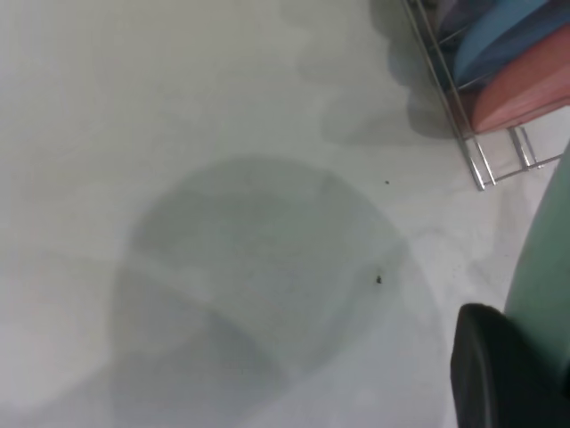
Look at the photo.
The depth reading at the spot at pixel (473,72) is 33.6 centimetres.
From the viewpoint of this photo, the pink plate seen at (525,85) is 30.2 centimetres away.
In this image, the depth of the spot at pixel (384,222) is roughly 31.7 centimetres.
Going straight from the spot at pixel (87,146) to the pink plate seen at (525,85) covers 23.0 centimetres.
